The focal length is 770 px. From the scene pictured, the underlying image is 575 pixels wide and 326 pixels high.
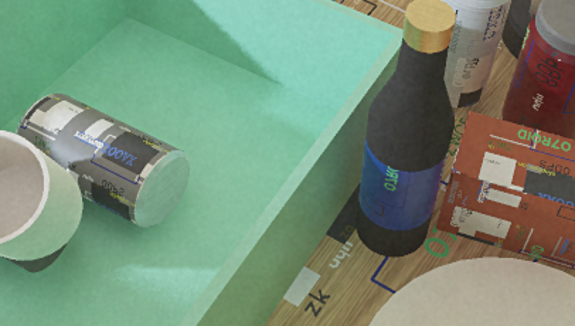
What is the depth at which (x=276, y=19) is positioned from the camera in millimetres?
660

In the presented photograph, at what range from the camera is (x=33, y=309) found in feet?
1.930

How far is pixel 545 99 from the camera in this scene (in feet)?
2.054

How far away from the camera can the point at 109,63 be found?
741 mm

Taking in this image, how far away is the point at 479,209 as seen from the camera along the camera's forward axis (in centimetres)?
58.6

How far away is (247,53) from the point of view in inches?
28.21

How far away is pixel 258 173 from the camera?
661 mm

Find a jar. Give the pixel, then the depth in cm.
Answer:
(562, 63), 59.0 cm

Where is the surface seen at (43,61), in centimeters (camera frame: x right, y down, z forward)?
(-21.1, -8.9, 70.2)

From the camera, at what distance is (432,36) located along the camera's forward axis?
17.37 inches

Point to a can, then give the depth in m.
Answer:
[108,159], 0.592 m
